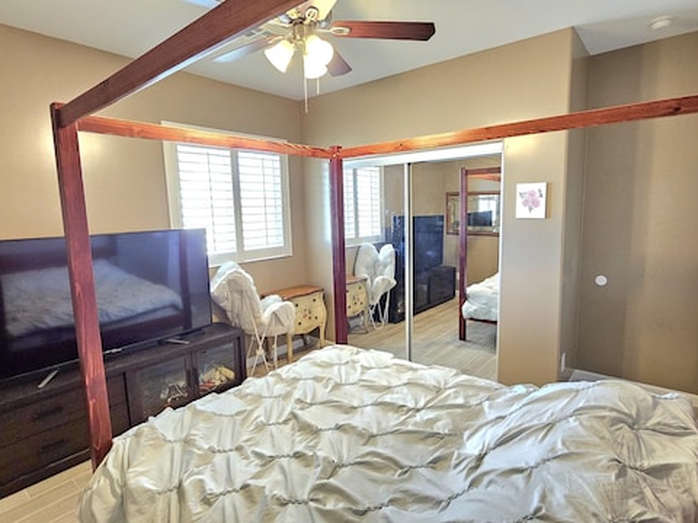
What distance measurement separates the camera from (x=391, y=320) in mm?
4304

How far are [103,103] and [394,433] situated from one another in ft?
4.97

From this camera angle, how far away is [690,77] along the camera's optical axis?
8.61 feet

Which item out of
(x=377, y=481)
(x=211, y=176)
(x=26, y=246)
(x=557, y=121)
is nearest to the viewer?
(x=377, y=481)

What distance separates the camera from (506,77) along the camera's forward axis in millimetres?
2896

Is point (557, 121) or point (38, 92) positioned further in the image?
point (38, 92)

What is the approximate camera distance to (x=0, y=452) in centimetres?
225

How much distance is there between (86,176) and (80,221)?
1.56 meters

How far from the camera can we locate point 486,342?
3.93 meters

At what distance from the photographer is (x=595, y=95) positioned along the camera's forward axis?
3.02m

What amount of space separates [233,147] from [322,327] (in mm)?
2578

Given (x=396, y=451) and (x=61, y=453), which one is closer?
(x=396, y=451)

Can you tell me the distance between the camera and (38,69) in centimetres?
263

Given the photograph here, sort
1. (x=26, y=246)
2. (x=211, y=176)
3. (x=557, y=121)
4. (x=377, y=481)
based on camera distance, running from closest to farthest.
(x=377, y=481) → (x=557, y=121) → (x=26, y=246) → (x=211, y=176)

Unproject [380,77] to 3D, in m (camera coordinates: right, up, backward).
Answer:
(0.29, 1.66, -3.58)

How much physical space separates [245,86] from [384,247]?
202 cm

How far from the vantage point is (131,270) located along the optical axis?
2.83 meters

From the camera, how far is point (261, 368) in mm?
3881

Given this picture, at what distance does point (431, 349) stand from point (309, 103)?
283cm

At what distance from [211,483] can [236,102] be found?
10.9ft

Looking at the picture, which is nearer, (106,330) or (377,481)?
(377,481)

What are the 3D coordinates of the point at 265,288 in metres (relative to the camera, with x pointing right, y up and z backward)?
(-0.84, -0.27, -4.07)

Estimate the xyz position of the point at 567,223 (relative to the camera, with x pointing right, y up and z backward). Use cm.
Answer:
(160, 28, -282)
